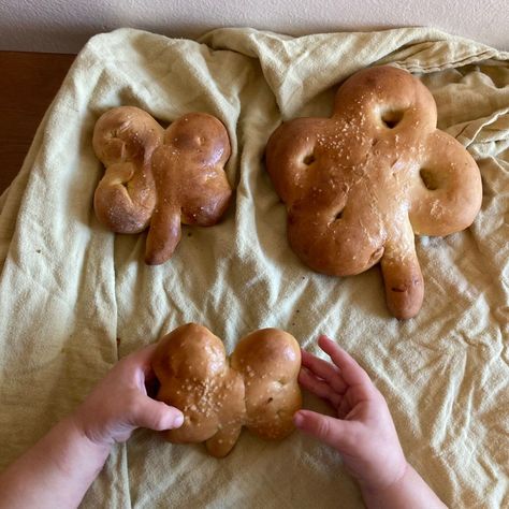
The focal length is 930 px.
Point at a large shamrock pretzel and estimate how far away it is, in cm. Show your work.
Pixel: (374, 183)
Edge pixels: (363, 71), (393, 314)
Span in pixels = sqrt((393 - 363)**2 + (314 - 71)**2) = 245 px
Real span ~ 18.5 cm
Depth = focal length * real span / span in pixels = 930 * 18.5 / 245 = 70.2 cm
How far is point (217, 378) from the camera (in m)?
0.64
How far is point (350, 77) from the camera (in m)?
0.74
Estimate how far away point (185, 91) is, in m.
0.74
